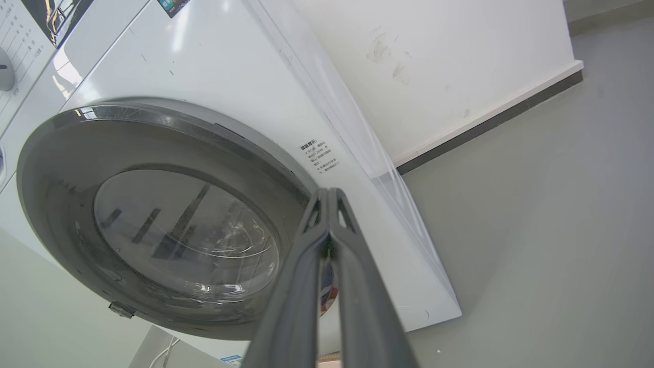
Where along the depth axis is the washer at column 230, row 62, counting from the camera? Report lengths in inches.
10.4 in
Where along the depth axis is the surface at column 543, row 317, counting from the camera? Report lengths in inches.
17.9 in
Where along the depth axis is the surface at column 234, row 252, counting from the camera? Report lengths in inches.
18.6 in
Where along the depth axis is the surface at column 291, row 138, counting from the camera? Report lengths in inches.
12.1 in
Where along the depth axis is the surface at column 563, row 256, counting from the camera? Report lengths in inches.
19.9 in
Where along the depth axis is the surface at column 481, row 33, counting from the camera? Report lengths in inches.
30.6 in
